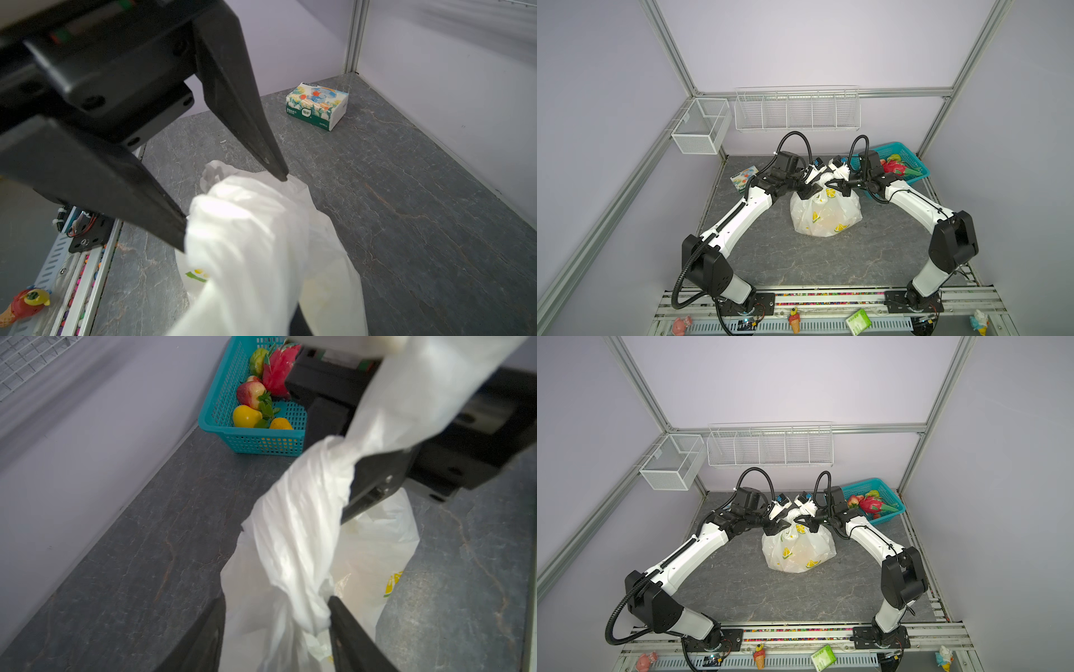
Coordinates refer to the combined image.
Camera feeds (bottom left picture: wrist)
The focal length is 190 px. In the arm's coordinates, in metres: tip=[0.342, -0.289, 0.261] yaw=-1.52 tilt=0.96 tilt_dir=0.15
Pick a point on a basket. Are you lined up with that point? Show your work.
Basket: at (261, 444)
Going straight down, the gripper lands at: (290, 609)
Error right in the picture ≈ -0.040 m
Error up in the picture ≈ 0.281 m
Picture right, in the arm's axes = (cos(yaw), sin(yaw)) = (cos(-1.52), sin(-1.52)) = (0.051, -0.999)
Picture up, in the arm's axes = (-sin(yaw), cos(yaw)) = (0.999, 0.051)
Move = error right · picture right + error up · picture up = -0.040 · (0.051, -0.999) + 0.281 · (0.999, 0.051) = (0.279, 0.054) m
Goal = tip + move = (0.342, -0.289) + (0.279, 0.054) = (0.621, -0.235) m
Length of the move = √(0.279² + 0.054²) = 0.284 m
Lined up (within 0.02 m)? 0.284 ≥ 0.02, so no
